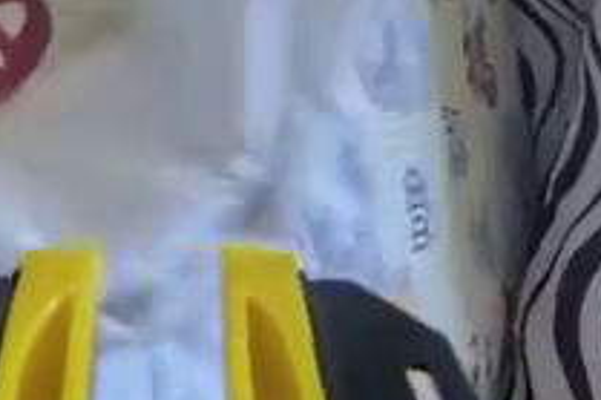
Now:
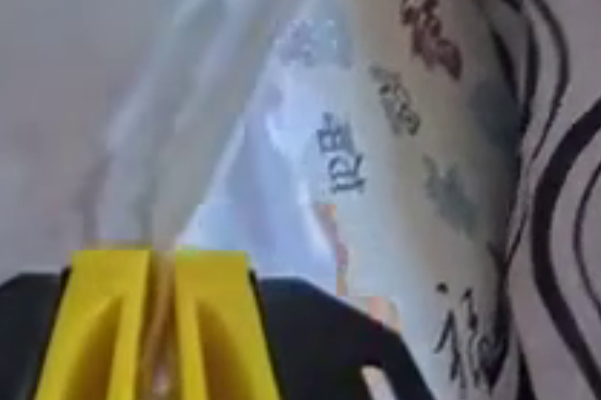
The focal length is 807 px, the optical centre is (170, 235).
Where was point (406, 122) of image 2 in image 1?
[461, 161]
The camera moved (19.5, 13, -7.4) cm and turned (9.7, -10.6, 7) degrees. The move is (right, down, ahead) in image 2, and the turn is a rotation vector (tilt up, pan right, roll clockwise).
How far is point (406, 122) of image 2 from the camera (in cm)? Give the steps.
Match in image 1: (461, 161)
Lens distortion: too large to triangulate
Estimated depth ≈ 81.1 cm
